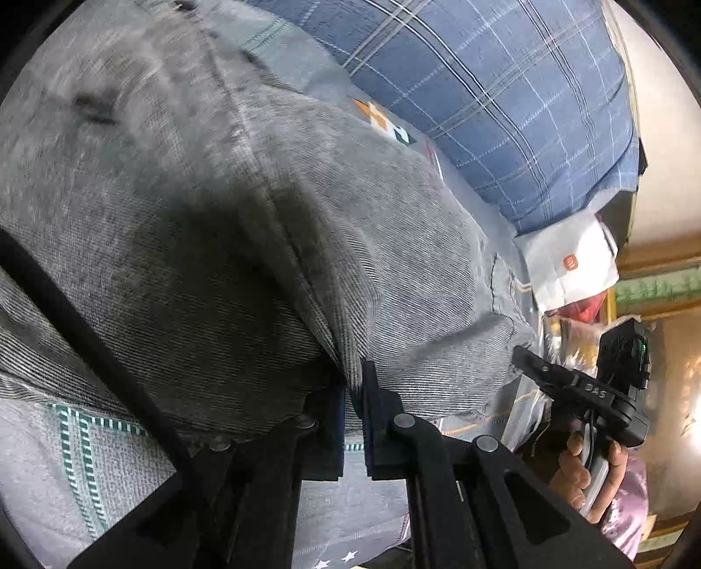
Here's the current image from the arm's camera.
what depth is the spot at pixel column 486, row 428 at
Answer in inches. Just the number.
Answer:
10.3
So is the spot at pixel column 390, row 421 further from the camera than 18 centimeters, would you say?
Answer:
no
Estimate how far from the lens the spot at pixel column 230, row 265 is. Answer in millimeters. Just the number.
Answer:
112
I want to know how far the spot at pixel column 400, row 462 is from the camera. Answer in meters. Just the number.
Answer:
0.067
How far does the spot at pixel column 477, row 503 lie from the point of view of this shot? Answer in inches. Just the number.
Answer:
2.0
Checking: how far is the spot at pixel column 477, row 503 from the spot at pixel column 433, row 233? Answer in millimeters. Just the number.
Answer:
156
